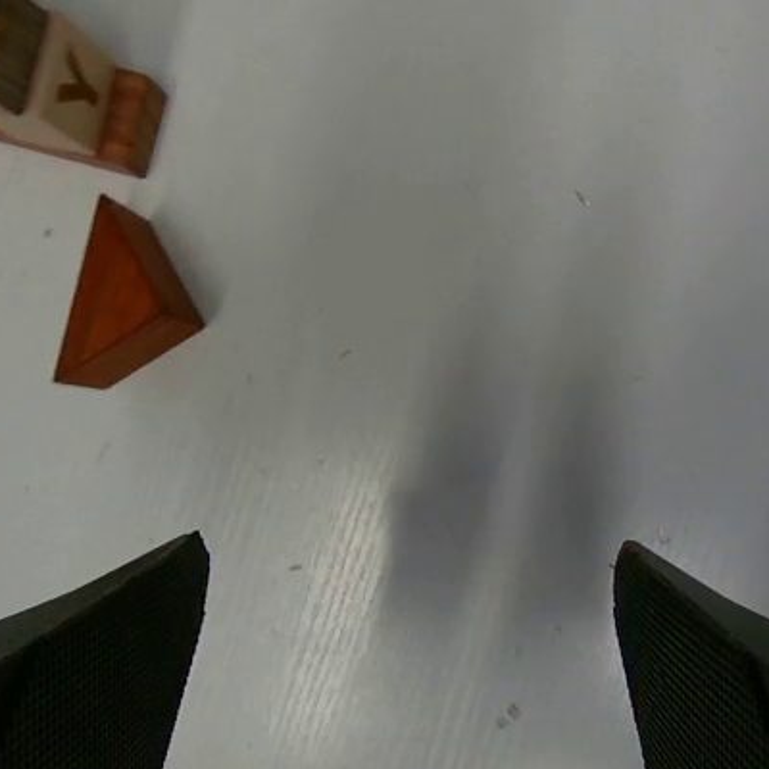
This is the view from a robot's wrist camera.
Aligning the TCP with the orange wedge requires a shift to the left.
In the gripper's forward direction, the gap from the tips to the orange wedge measures 97 mm.
